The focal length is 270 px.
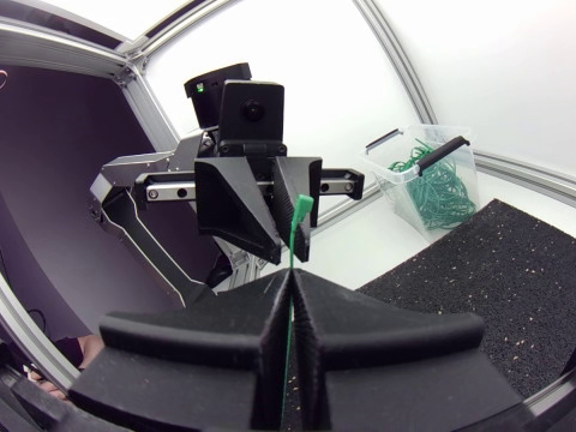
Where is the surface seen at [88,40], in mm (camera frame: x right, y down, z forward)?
(-513, -434, 440)

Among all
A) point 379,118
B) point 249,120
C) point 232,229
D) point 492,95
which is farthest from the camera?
point 379,118

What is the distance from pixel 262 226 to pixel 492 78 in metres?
0.599

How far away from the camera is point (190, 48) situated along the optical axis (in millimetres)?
671

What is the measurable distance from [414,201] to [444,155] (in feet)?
0.333

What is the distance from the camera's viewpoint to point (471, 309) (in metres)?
0.303

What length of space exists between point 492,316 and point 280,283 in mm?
346

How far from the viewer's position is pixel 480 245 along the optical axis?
384 millimetres

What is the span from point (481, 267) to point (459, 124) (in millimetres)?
480

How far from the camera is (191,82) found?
0.754 feet

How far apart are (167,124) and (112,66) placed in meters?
0.256

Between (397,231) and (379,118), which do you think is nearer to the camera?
(397,231)

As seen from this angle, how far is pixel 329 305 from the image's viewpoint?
0.202ft

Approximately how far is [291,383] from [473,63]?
2.374ft

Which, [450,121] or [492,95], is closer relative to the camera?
[492,95]

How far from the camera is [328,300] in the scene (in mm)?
66

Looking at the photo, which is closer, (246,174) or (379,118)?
(246,174)

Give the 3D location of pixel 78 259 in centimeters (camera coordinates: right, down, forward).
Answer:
(-117.6, 26.2, 118.9)

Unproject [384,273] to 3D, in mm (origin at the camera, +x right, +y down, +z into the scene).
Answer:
(182, 110, 488)

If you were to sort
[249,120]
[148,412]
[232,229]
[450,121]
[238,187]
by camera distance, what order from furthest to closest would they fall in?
[450,121]
[249,120]
[232,229]
[238,187]
[148,412]

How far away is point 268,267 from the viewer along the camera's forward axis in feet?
2.710

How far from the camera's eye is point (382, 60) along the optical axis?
0.701 m

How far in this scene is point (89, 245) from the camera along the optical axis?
1.310 m
